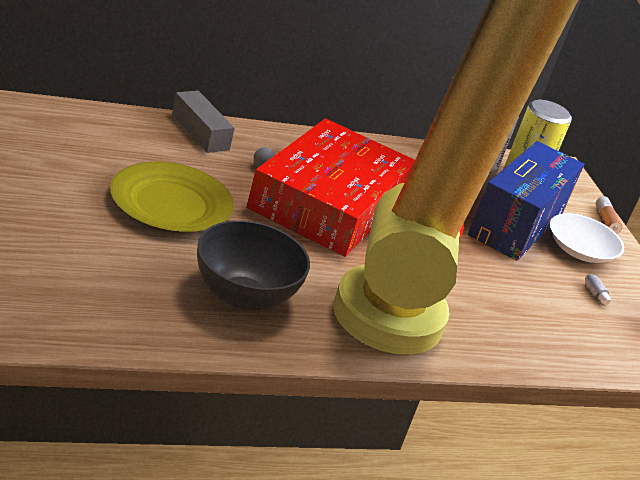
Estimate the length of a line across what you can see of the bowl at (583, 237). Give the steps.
Physical size ≈ 10.2 cm
Edges: (551, 222), (618, 255)
Size in the image = √((618 - 551)² + (255 - 222)²) = 75 px
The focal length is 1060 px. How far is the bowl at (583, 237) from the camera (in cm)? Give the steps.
Depth = focal length · physical size / size in the image = 1060 · 10.2 / 75 = 144.2 cm
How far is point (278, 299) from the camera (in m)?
1.161
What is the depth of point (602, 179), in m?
2.963
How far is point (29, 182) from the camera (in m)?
1.296
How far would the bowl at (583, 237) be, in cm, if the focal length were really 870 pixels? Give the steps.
Depth = focal length · physical size / size in the image = 870 · 10.2 / 75 = 118.3 cm
